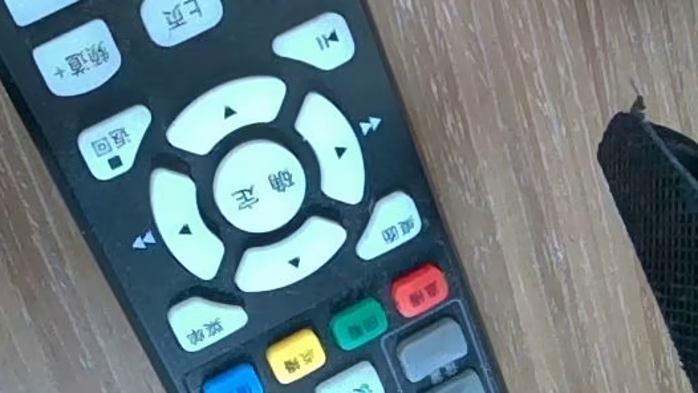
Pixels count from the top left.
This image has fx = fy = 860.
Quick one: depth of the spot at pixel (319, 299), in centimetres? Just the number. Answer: 13.0
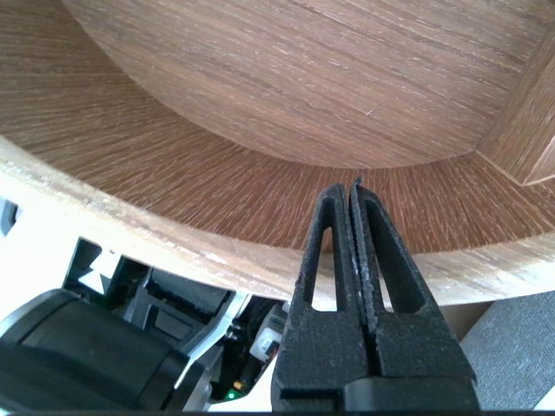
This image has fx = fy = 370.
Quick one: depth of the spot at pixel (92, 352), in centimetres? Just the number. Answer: 34.4
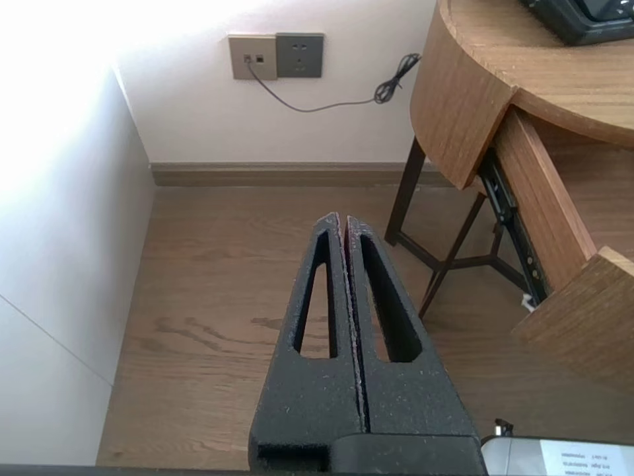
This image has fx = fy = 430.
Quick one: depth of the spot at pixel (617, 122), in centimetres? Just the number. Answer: 39.1
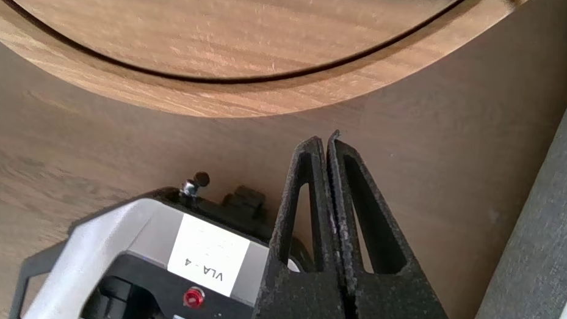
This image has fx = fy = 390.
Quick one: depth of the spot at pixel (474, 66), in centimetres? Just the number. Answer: 68.3
